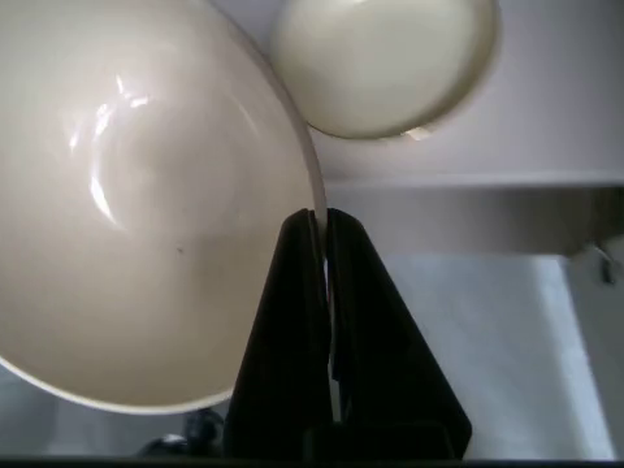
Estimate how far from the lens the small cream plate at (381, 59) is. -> 11.7 inches.
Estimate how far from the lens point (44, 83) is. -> 5.9 inches.
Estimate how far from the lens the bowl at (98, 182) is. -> 6.9 inches.
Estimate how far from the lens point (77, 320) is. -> 6.5 inches.
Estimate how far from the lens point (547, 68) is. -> 10.6 inches.
